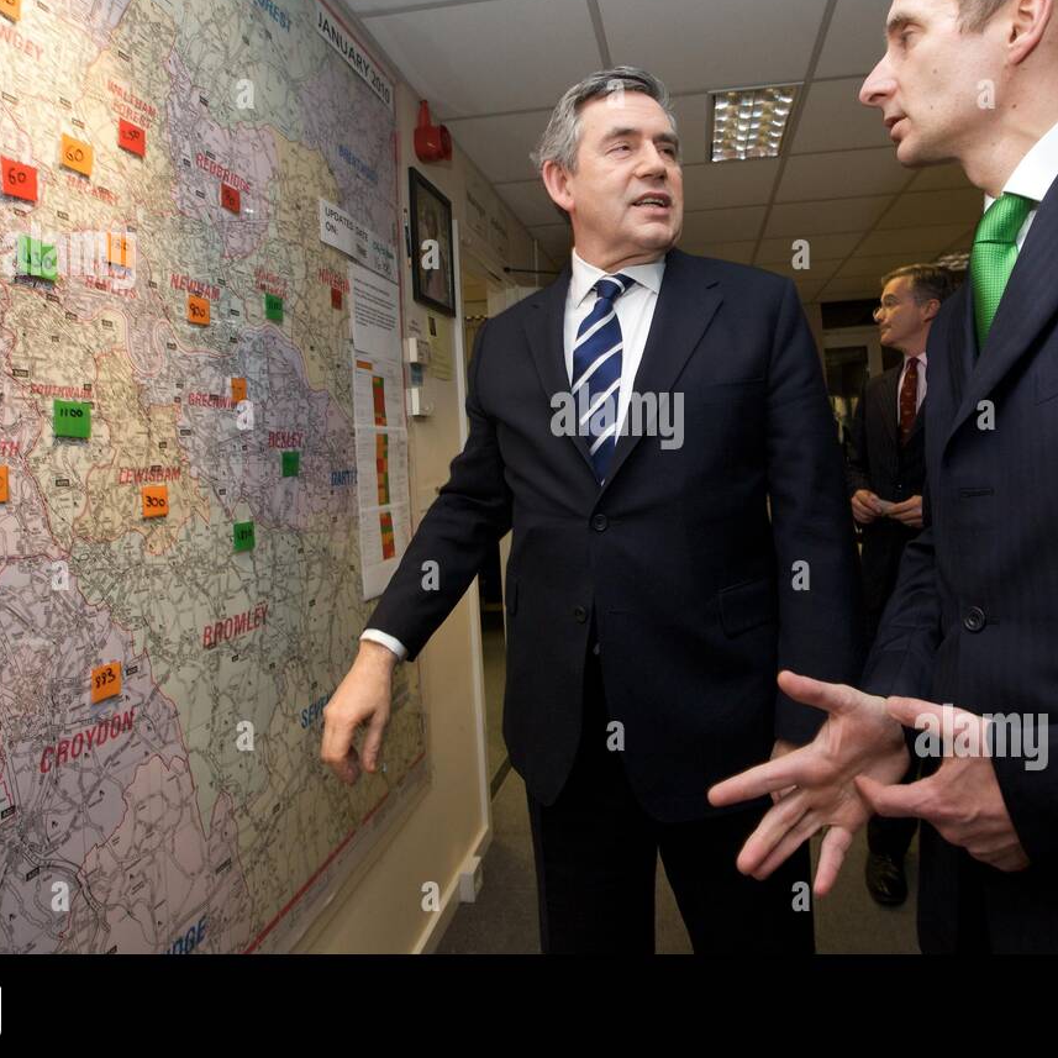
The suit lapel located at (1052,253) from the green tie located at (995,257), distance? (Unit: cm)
11 centimeters

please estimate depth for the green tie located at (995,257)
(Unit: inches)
Approximately 34 inches.

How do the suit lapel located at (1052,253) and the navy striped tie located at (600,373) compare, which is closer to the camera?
The closer one is the suit lapel.

